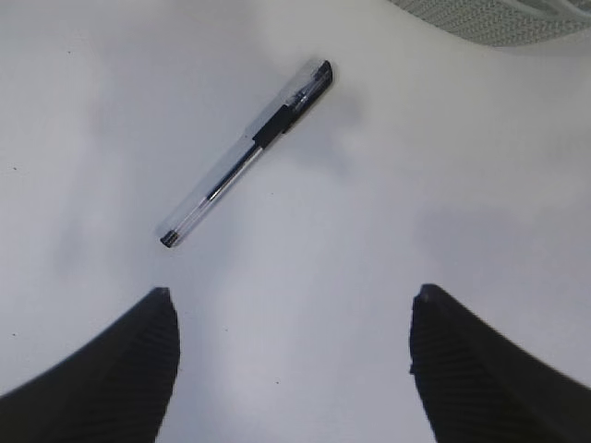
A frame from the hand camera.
Project the fingertip-to-pen @ 308,85 vector onto the approach axis: how long is it?
(1) 7.4in
(2) 34.4in
(3) 15.9in
1
Determine the left-right offset of the pen @ 308,85 from the fingertips. Use inches.
right by 0.5in
